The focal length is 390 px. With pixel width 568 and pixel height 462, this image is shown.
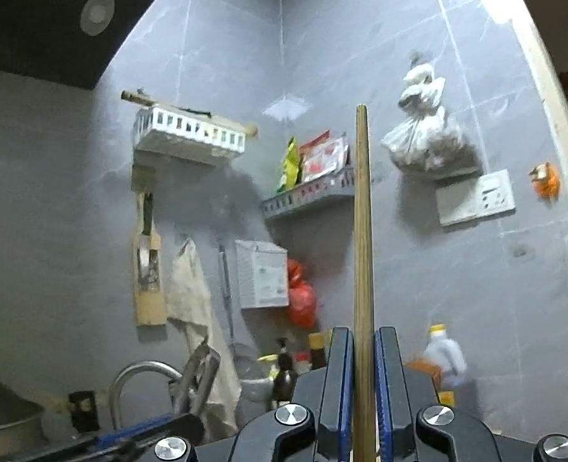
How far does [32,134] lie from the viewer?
671 mm

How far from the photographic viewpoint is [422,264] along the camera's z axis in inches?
32.39

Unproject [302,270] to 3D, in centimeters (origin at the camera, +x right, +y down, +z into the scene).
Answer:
(4.9, 10.4, 102.0)

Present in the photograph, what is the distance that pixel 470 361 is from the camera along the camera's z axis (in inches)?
28.06

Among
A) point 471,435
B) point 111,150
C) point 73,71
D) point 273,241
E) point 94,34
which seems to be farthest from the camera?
point 273,241

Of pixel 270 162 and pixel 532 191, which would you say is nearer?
pixel 532 191

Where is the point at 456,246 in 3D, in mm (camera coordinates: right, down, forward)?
(363, 33, 765)

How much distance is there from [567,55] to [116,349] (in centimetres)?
226.3

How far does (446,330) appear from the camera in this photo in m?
0.763

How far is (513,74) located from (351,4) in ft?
1.965

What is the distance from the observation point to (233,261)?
953 mm

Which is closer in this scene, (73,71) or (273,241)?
(73,71)

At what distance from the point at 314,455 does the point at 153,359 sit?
77.8 cm

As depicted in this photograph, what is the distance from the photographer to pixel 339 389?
0.087 meters

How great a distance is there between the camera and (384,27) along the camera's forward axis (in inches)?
37.74

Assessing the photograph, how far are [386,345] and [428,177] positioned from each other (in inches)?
29.12

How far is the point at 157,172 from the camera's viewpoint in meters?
0.869
